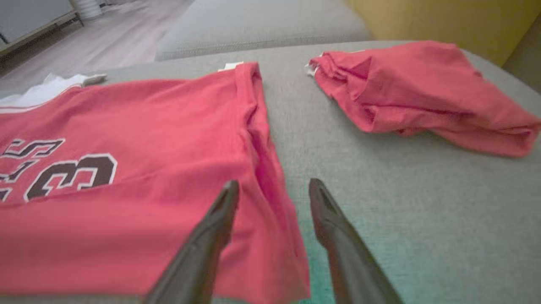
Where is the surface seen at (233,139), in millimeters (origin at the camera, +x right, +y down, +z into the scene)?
(-30, -24, 169)

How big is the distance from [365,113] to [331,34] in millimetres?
408

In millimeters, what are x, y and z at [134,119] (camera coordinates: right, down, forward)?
(-138, -50, 208)

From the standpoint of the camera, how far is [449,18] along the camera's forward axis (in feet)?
1.305

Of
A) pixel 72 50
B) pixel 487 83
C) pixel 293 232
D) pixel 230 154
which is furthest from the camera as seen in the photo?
pixel 72 50

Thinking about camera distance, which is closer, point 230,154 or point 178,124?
point 230,154

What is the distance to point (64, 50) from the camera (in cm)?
169.5

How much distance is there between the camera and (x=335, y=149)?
174 millimetres

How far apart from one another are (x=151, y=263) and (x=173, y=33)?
59.0 cm

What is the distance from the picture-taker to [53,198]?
6.10 inches

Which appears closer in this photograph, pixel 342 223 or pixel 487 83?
pixel 342 223

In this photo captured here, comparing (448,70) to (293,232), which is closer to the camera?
(293,232)

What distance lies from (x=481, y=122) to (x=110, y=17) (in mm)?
3392

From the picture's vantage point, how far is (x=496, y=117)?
0.493 ft

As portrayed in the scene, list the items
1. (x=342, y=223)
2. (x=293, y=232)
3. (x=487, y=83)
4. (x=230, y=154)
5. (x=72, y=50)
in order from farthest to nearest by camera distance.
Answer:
1. (x=72, y=50)
2. (x=487, y=83)
3. (x=230, y=154)
4. (x=293, y=232)
5. (x=342, y=223)

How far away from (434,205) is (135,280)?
0.197 metres

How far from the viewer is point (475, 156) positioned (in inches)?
6.44

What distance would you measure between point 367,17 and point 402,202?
605 millimetres

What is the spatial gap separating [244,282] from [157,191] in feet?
0.285

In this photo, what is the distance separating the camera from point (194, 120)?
20.1cm

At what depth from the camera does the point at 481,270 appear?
0.377 ft

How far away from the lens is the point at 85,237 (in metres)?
0.128

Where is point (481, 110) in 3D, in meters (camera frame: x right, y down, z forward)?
(0.152, -0.042, 0.144)
